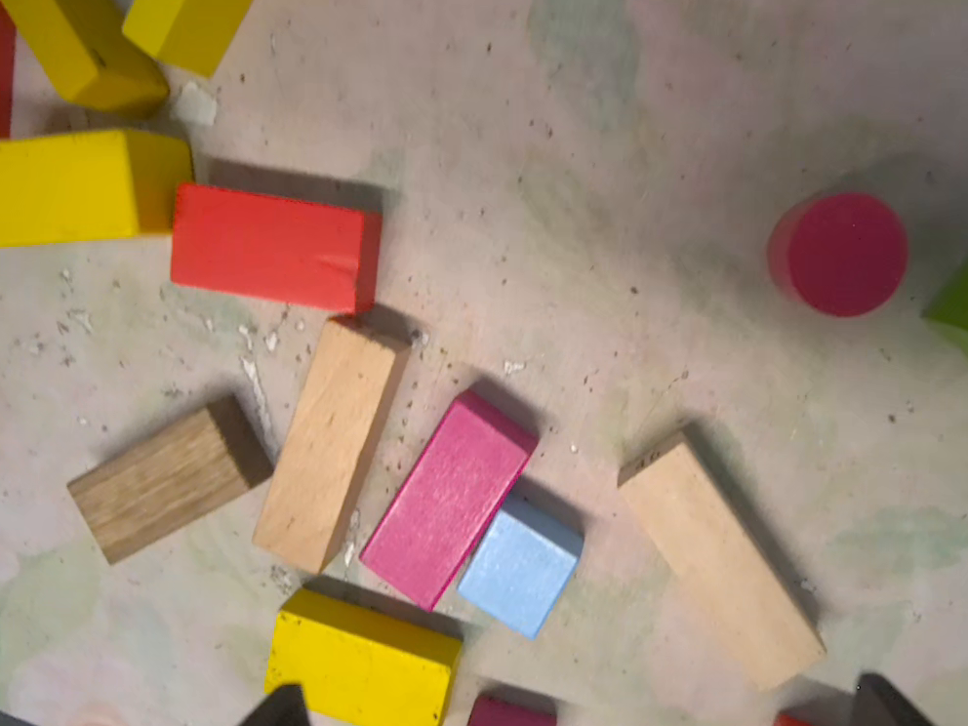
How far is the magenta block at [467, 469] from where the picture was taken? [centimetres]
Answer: Its depth is about 20.0 centimetres.
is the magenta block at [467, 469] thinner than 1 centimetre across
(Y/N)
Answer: N
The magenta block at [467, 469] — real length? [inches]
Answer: That's around 2.4 inches.
